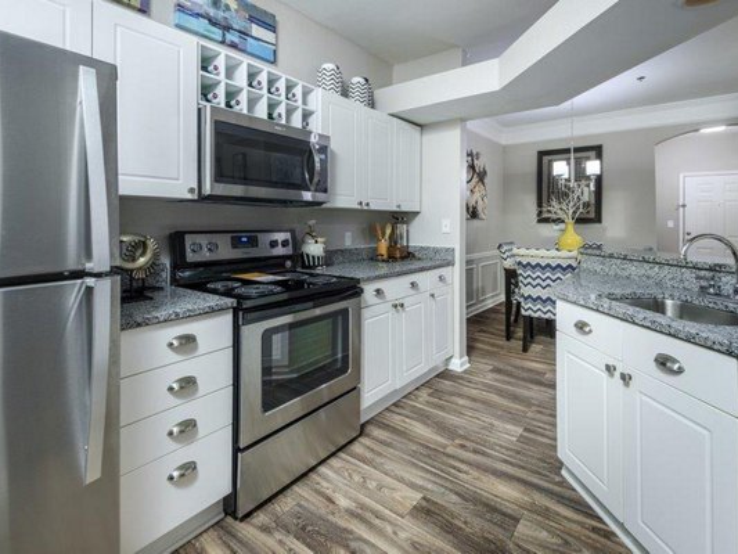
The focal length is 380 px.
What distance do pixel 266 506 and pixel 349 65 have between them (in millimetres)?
2991

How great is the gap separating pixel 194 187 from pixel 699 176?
7906 millimetres

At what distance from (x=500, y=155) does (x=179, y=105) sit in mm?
5549

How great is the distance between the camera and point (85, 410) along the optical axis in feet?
3.47

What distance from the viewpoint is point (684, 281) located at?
182cm

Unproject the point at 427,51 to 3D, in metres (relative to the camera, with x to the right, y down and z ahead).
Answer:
(0.49, -1.88, 3.18)

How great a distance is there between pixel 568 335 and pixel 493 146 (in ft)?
16.3

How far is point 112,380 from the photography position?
3.70ft

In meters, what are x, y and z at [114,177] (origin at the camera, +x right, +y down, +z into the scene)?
(-0.71, -0.28, 1.09)

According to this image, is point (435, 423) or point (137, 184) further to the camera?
point (435, 423)

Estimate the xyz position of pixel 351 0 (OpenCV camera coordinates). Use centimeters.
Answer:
(-11, -178, 247)

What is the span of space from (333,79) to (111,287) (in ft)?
6.78

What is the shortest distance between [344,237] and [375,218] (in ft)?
1.46

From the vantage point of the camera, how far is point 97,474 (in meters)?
1.12

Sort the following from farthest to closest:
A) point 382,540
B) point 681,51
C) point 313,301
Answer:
point 681,51 → point 313,301 → point 382,540

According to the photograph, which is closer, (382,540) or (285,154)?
(382,540)

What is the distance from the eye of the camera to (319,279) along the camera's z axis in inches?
82.4

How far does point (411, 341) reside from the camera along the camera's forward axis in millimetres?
2678

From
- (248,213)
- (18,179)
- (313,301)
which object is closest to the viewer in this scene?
(18,179)

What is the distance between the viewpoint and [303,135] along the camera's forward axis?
2175mm

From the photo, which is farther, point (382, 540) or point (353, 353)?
point (353, 353)

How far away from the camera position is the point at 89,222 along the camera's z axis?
1.03 meters

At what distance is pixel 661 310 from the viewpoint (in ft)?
5.63
